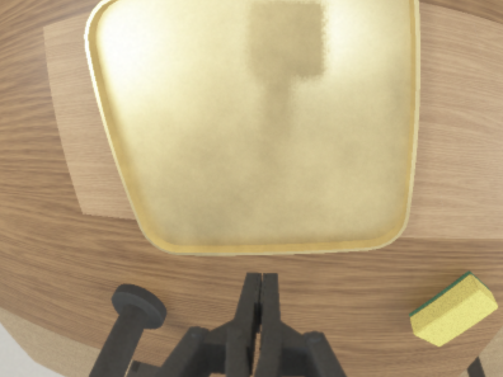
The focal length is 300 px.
Could you estimate how far the tray at (x=264, y=102) is from the camera?

9.7 inches

Tell me the end-effector-frame translation to the sponge at (x=452, y=310).

right: 8.7 inches, down: 6.3 inches and forward: 4.9 inches

What's the forward offset of the surface at (x=351, y=210) from the fingertips along the tool axis?

6.0 inches

How far the fingers are from the surface at (x=408, y=45)?

8.4 inches

Point the gripper at the tray at (x=264, y=102): going by the camera picture, up or down?

up

